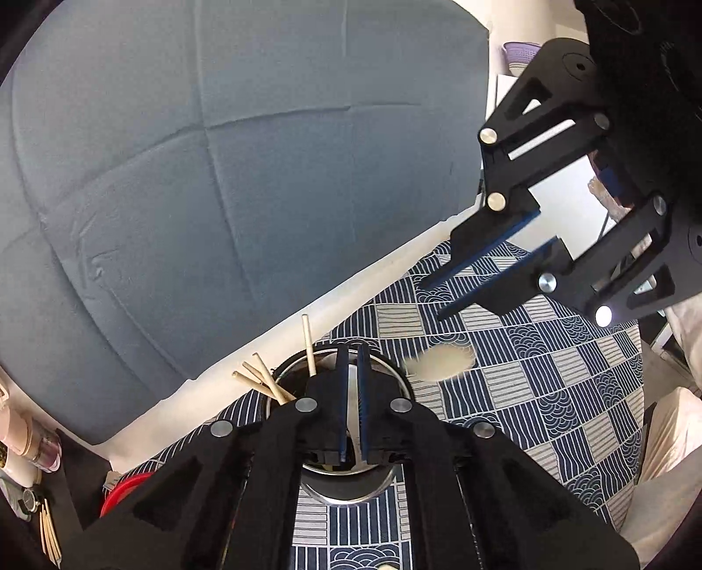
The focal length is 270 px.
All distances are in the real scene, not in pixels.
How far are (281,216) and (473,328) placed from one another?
34.8 cm

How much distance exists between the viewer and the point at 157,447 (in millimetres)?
248

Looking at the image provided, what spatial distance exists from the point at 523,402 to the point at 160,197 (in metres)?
0.514

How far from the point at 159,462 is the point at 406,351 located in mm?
396

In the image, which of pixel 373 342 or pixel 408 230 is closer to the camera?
pixel 373 342

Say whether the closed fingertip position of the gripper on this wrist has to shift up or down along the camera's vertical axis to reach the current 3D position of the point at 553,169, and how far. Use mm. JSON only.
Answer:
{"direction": "up", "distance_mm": 79}

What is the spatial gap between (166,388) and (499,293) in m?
0.413

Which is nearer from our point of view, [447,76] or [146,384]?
[146,384]

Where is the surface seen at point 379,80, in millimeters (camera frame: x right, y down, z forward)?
(46, -315, 325)

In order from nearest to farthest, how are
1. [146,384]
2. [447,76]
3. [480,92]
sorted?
[146,384], [447,76], [480,92]

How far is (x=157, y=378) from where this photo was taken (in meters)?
0.287

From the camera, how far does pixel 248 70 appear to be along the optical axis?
20.2 centimetres

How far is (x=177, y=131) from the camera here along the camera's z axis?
0.188m

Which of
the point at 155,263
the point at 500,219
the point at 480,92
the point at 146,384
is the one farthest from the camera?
the point at 480,92

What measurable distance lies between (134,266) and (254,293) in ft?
0.570

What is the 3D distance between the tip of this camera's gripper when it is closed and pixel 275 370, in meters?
0.081

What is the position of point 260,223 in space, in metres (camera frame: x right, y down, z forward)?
(-0.110, -0.075, 0.313)

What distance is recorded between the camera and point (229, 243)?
294 millimetres

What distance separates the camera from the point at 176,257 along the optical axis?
0.250m

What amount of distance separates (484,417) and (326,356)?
0.818 feet

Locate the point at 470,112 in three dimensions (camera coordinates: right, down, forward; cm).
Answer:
(32.2, -46.1, 56.0)

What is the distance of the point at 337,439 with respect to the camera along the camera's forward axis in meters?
0.069

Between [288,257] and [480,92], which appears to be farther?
[480,92]

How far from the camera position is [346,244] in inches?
17.85

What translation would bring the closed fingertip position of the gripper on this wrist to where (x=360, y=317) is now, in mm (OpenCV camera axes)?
(18, 18, 312)

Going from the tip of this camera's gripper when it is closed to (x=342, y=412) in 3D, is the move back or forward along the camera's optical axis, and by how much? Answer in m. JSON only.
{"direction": "back", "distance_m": 0.052}

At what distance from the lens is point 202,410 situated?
305 millimetres
